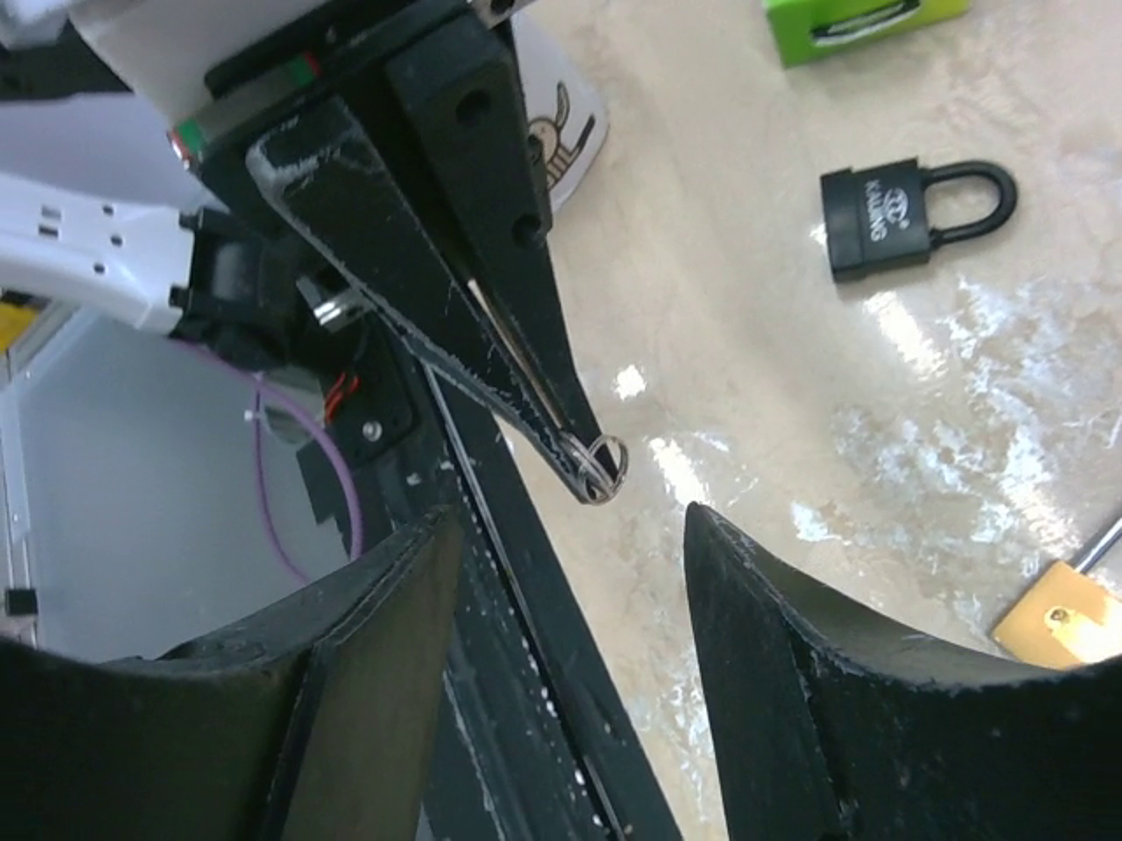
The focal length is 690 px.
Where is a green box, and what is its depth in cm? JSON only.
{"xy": [812, 30], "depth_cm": 37.4}
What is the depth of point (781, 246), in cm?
39.2
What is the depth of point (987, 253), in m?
0.34
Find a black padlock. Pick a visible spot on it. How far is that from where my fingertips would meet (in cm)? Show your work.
Where the fingertips would meet: pixel (568, 514), depth ~ 14.9 cm
Black padlock: pixel (879, 232), depth ~ 34.2 cm
Forward = object depth - fingertip depth = 34.2 - 14.9 = 19.3 cm
Right of the fingertips ~ 15.3 cm
Down from the fingertips ~ -11.7 cm
Total distance = sqrt(forward**2 + right**2 + down**2) = sqrt(19.3**2 + 15.3**2 + (-11.7)**2) = 27.3 cm
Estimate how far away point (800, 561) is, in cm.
35.7
